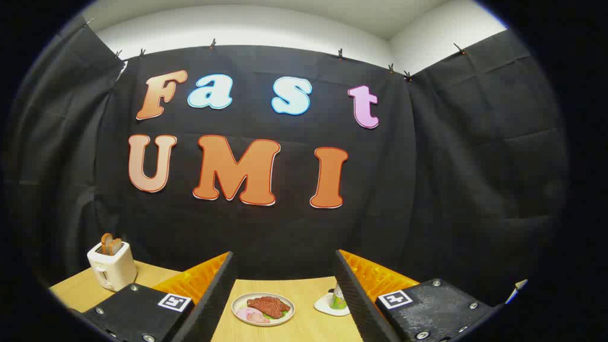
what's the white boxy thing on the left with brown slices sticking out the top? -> a toaster with bread in it
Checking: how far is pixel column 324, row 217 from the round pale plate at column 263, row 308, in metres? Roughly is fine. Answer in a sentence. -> In the real scene, pixel column 324, row 217 and the round pale plate at column 263, row 308 are separated by 0.53 metres, point to point.
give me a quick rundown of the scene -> Fisheye view from a gripper with two dark jaws and orange parts, facing a light wooden table backed by black cloth. Big colorful letters on the cloth spell "Fast UMI". On the table there's a white appliance on the left, a plate of food in the middle and a smaller white dish partly hidden by the right jaw.
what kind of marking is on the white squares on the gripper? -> black and white fiducial tag pattern
